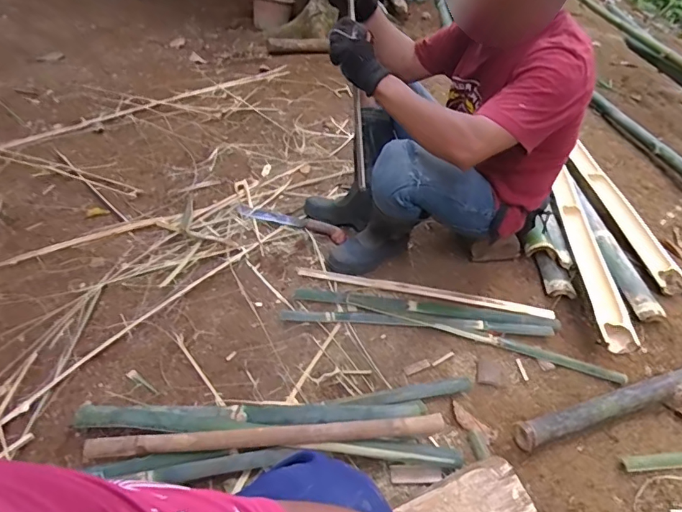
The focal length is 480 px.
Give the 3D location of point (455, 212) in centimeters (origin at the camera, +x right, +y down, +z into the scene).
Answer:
(26.3, -10.1, 109.7)

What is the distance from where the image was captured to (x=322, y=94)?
7.408 ft

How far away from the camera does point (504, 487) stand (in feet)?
2.495

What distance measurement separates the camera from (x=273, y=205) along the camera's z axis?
1552mm

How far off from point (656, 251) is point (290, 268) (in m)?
1.066

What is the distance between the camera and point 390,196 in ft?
3.286

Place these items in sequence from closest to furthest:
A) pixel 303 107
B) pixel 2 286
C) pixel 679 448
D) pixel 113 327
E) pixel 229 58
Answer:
pixel 679 448, pixel 113 327, pixel 2 286, pixel 303 107, pixel 229 58

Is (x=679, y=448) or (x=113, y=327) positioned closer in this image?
(x=679, y=448)

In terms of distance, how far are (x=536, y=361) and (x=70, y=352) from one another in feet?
3.574

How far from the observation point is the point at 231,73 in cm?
264.9

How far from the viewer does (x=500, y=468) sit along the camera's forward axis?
78.5 cm

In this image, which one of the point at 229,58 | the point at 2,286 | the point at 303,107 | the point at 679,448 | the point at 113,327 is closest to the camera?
the point at 679,448

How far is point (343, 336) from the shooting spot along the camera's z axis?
45.18 inches

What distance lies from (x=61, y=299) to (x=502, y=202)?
1.137 metres

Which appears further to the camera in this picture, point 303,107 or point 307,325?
point 303,107

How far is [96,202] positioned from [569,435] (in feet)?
5.053

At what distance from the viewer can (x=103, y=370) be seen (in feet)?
3.563

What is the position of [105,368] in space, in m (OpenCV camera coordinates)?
(-0.541, 0.257, 1.096)

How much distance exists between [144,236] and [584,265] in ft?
4.144

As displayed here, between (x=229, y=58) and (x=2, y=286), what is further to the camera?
(x=229, y=58)

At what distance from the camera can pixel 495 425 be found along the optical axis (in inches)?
38.77

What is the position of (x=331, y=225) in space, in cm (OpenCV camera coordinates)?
(-2.9, -9.2, 143.4)

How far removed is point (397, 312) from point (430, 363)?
0.526ft
